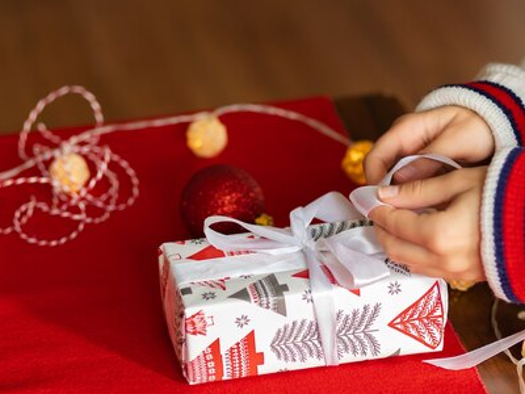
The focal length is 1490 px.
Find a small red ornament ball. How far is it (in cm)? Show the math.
Location: (221, 198)
Edges: (180, 206), (261, 189)
Span in the image = √((261 − 180)² + (206 − 189)²) = 83 px
Real span ≈ 6.0 cm
Distance = focal length × real span / span in the image = 1490 × 6.0 / 83 = 107.7 cm
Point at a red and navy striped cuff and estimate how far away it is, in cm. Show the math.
Location: (517, 226)
Edges: (517, 301), (519, 149)
Span in the image = √((519 − 517)² + (301 − 149)²) = 152 px
Real span ≈ 9.6 cm
Distance = focal length × real span / span in the image = 1490 × 9.6 / 152 = 94.1 cm
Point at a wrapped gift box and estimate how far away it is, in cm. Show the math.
Location: (288, 317)
Edges: (167, 317), (445, 317)
Span in the image = 445 − 167 = 278 px
Real span ≈ 17.8 cm
Distance = focal length × real span / span in the image = 1490 × 17.8 / 278 = 95.4 cm
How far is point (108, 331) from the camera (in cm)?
101.5
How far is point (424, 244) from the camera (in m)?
0.952
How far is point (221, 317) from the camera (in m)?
0.939
